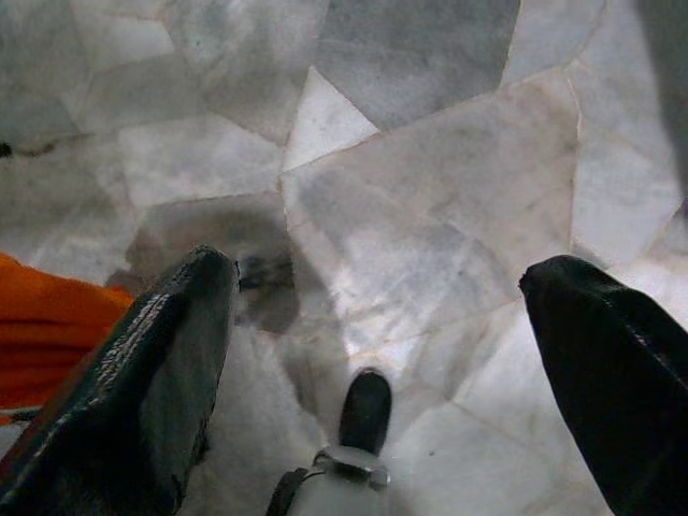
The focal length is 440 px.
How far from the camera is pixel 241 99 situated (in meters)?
0.744

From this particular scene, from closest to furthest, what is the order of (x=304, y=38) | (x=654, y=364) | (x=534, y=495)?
(x=654, y=364), (x=534, y=495), (x=304, y=38)

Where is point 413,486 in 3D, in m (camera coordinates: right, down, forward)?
(0.099, 0.331, 0.619)

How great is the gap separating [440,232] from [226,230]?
0.344 m

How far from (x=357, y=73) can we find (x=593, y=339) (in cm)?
70.8

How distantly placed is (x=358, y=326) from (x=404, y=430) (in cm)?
16.3

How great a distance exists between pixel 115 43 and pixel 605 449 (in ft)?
3.259

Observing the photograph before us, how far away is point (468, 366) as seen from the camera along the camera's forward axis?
24.64 inches

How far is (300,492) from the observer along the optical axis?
0.962 ft

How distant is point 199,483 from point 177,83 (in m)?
0.672

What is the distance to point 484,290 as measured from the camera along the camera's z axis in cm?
63.6

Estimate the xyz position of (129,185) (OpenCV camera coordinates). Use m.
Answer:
(-0.381, -0.122, 0.769)

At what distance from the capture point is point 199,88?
0.765 m

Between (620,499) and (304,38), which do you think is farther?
(304,38)

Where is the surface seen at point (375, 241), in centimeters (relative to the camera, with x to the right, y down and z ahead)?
(4.8, -2.0, 67.0)

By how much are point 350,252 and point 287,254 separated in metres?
0.102

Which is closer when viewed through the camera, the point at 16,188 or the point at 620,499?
the point at 620,499

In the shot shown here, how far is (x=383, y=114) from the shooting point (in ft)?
2.278

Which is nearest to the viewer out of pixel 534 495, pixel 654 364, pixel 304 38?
pixel 654 364

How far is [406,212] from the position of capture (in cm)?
66.8

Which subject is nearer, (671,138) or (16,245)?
(671,138)

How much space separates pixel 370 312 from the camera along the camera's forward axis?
0.658 metres

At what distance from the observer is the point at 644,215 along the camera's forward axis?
2.044 feet
